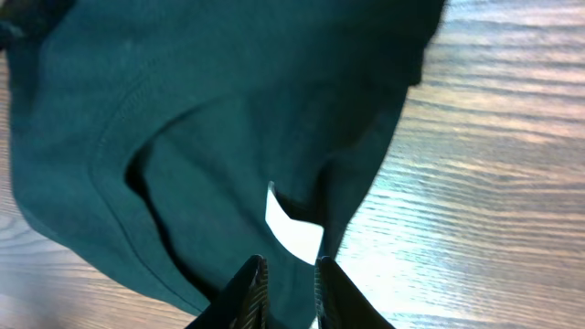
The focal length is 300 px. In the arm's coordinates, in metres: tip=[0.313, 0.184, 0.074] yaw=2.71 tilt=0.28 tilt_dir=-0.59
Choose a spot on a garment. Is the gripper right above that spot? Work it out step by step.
Garment: pixel (189, 100)
Going straight down, the gripper lands at: (330, 173)
Gap right in the image ~ -0.088 m
Gap up in the image ~ 0.035 m
Image right, in the arm's axes = (cos(yaw), sin(yaw)) = (cos(2.71), sin(2.71)) = (-0.908, 0.418)
Image up, in the arm's axes = (-sin(yaw), cos(yaw)) = (-0.418, -0.908)
Move = gap right * image right + gap up * image up = -0.088 * (-0.908, 0.418) + 0.035 * (-0.418, -0.908) = (0.065, -0.069) m
New position = tip + move = (0.313, 0.184) + (0.065, -0.069) = (0.378, 0.115) m
Distance to move = sqrt(0.065**2 + (-0.069)**2) = 0.095 m
Lined up (within 0.02 m)? 0.095 >= 0.02, so no
